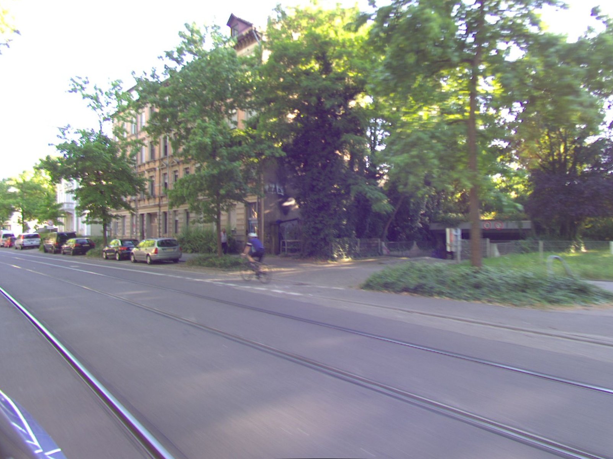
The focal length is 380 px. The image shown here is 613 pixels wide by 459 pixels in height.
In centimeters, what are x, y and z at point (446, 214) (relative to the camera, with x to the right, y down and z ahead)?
(1250, -129, 3357)

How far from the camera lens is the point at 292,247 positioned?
2766 cm

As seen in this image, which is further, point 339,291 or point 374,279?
point 374,279

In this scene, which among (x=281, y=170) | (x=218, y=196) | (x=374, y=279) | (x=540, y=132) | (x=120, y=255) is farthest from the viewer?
(x=120, y=255)

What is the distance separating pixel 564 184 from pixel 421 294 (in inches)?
724

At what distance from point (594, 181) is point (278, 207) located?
1948cm

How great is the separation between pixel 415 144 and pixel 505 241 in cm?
3112

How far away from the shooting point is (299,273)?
1600 centimetres

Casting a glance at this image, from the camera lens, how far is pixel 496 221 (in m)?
26.8

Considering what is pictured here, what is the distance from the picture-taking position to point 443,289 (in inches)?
367

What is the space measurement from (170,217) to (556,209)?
30.1 metres

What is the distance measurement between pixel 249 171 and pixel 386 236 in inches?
391

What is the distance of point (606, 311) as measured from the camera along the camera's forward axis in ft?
23.6

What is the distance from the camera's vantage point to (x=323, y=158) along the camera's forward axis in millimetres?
20419

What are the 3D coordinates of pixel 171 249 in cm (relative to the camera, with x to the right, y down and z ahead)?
(-762, 112, 2211)

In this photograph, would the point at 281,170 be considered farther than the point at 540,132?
Yes

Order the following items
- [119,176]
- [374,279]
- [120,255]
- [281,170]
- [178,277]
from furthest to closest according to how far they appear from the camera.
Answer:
[119,176] > [120,255] > [281,170] > [178,277] > [374,279]

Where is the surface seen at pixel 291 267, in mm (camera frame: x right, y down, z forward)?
(-698, 1816, 18534)

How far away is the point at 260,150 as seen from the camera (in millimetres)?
17722

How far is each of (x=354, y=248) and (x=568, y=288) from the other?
1861 centimetres

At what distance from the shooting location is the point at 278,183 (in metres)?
26.8

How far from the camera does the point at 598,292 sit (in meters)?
8.39

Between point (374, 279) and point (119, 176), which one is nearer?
point (374, 279)
